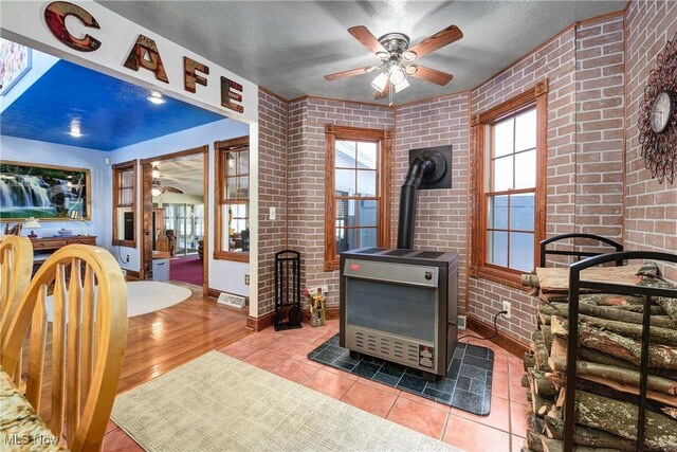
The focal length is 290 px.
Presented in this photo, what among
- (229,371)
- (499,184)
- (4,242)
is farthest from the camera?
(499,184)

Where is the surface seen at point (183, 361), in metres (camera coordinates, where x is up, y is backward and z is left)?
(-1.14, -2.42, 1.31)

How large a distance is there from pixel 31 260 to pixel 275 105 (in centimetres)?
268

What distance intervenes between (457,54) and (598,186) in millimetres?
1493

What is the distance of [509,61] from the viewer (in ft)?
8.35

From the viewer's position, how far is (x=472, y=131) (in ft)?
9.89

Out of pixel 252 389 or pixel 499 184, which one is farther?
pixel 499 184

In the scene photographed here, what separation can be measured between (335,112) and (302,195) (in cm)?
104

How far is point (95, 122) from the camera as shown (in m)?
4.19

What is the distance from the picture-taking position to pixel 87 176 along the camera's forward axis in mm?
5660

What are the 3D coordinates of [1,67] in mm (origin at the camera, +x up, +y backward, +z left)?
(2075, -3744, 4405)

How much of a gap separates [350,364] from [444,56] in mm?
2733

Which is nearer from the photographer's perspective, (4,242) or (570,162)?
(4,242)

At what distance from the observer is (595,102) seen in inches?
80.6

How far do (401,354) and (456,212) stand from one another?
1.67 meters

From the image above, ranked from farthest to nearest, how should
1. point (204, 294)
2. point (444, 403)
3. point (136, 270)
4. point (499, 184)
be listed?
1. point (136, 270)
2. point (204, 294)
3. point (499, 184)
4. point (444, 403)

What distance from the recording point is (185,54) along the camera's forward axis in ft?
7.86

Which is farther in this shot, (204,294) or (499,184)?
(204,294)

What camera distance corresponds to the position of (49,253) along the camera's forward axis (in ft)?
16.6

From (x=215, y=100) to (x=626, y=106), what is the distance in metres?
3.17

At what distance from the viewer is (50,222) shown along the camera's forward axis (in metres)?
5.29

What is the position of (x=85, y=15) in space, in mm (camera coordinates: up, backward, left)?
(1330, -1810, 1601)

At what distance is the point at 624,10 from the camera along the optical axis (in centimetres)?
193
